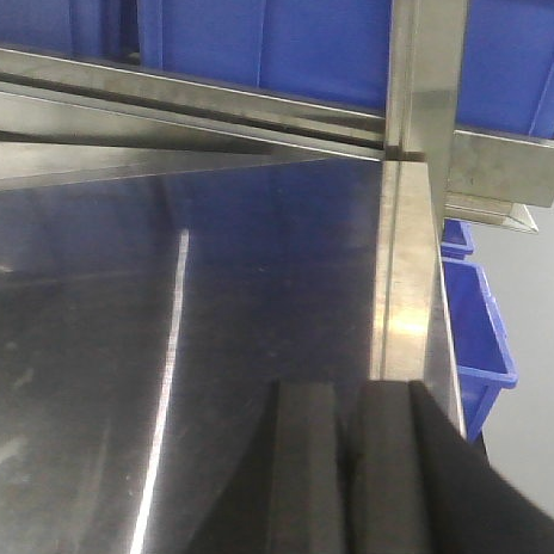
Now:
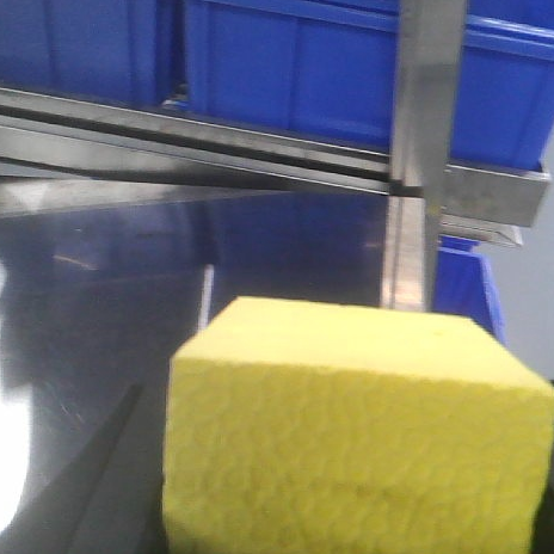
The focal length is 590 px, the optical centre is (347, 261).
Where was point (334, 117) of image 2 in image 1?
[317, 75]
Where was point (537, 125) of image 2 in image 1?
out of view
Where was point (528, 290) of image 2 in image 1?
[519, 309]
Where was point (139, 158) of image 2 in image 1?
[78, 117]
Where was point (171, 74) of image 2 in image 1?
[122, 27]
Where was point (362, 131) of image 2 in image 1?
[350, 93]
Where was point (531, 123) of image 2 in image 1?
[549, 81]
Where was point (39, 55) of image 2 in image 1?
out of view
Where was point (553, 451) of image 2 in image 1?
out of view
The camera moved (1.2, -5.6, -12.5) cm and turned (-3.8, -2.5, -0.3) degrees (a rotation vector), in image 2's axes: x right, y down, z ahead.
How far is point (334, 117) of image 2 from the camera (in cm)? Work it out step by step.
Same point in image 1: (317, 75)
Lens distortion: small
With the camera's turn undone = (317, 75) rotated by (3.8, 2.5, 0.3) degrees = (343, 31)
Disparity in y = 31 - 117 = -86 px
Pixels from centre = 31 - 261 = -230 px
Depth = (focal length * move down - pixels from centre * move ahead) / disparity = (590 * (-5.6) - (-230) * (-12.5)) / (-86) = (-3304 - 2875) / (-86) = -6179 / (-86) = 71.8 cm
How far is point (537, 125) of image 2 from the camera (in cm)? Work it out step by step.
Same point in image 1: out of view, so can't triangulate
Depth ~ 70.4 cm
